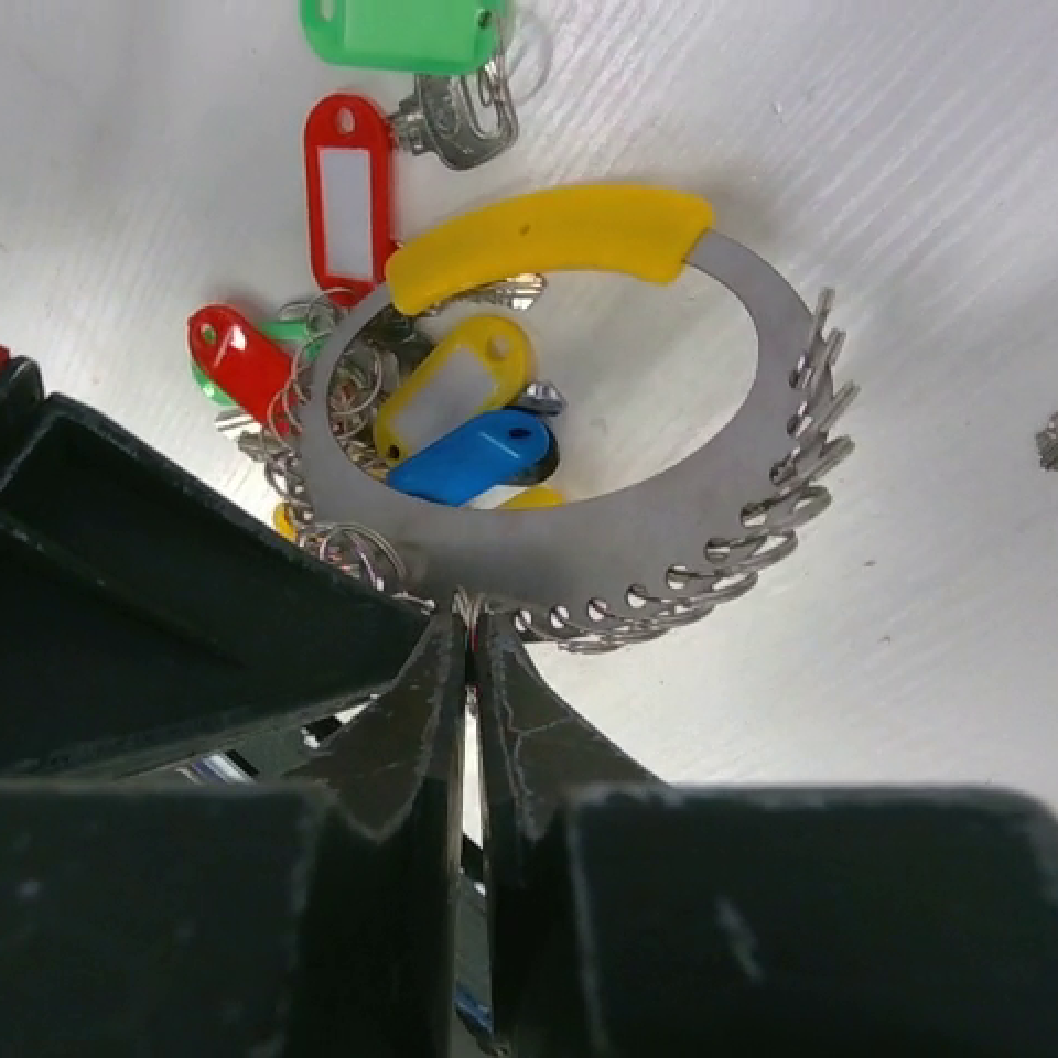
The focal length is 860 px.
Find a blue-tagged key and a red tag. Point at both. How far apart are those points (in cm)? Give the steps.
Blue-tagged key: pixel (505, 441), depth ~ 20.0 cm
Red tag: pixel (347, 131), depth ~ 19.6 cm
Offset in the image plane ~ 8.0 cm
Depth offset = 20.0 - 19.6 = 0.4 cm
Straight-line distance = sqrt(offset in the image plane**2 + depth offset**2) = sqrt(8.0**2 + 0.4**2) = 8.0 cm
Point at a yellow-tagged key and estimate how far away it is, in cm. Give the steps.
Location: (479, 364)
Edges: (387, 460), (518, 329)
Span in pixels = sqrt((518 - 387)**2 + (460 - 329)**2) = 185 px
True span ~ 4.6 cm
Depth = focal length * true span / span in pixels = 860 * 4.6 / 185 = 21.4 cm
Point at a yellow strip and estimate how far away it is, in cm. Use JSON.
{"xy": [631, 230], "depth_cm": 17.3}
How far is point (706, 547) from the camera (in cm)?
15.5
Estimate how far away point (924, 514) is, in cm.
18.7
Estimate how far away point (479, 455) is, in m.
0.20
